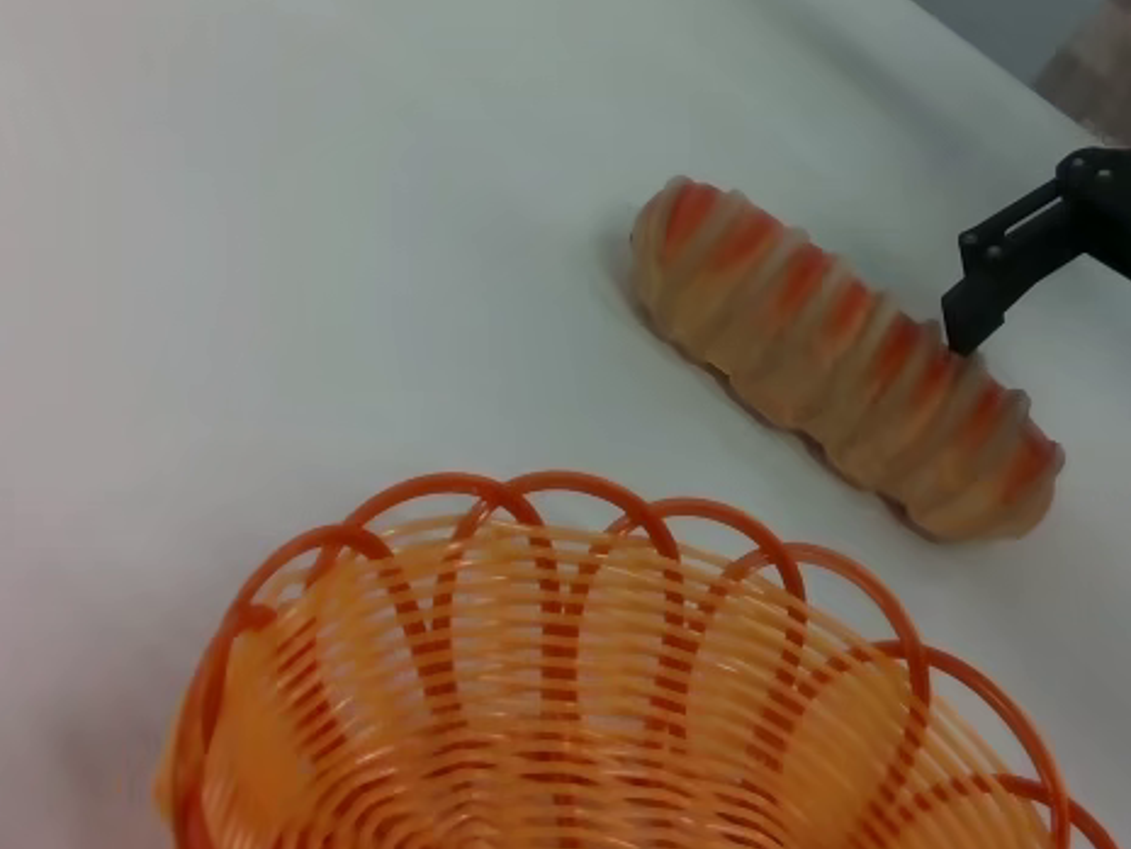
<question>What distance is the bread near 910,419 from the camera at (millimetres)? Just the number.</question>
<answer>398</answer>
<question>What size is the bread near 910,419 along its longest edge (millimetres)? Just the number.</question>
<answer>136</answer>
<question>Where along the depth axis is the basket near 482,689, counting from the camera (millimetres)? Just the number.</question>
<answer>271</answer>
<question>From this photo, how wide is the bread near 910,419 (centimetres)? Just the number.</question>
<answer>4.8</answer>
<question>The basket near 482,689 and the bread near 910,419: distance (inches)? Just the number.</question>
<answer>6.7</answer>
